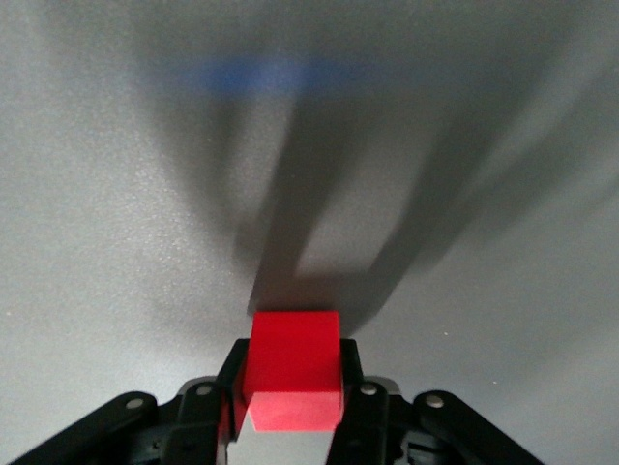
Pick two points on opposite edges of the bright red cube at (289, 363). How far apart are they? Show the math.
True size ≈ 4.6 cm
Edges: (289, 311), (289, 431)
Size in the image = 431 - 311 = 120 px
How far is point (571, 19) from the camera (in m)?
0.090
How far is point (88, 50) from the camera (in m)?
0.091
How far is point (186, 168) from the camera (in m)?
0.113
